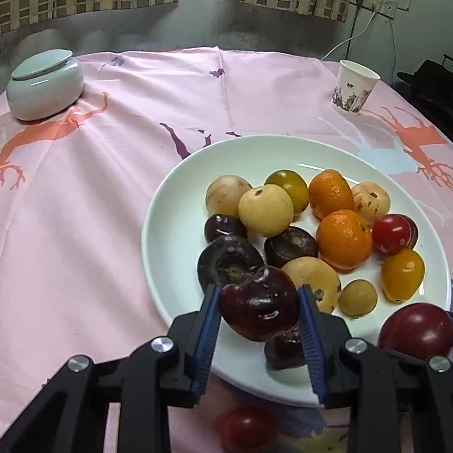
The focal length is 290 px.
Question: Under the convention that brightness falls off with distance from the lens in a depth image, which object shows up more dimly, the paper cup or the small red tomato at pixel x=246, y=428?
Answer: the paper cup

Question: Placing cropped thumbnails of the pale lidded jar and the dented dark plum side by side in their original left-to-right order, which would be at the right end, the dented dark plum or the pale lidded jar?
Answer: the dented dark plum

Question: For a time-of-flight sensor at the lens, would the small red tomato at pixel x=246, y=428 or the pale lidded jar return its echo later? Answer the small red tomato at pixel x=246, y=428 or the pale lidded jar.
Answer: the pale lidded jar

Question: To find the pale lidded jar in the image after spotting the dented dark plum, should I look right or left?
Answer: left

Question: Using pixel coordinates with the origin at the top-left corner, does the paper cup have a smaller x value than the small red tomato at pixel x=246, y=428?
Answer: no

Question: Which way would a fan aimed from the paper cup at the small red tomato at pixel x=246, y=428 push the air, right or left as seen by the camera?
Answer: left

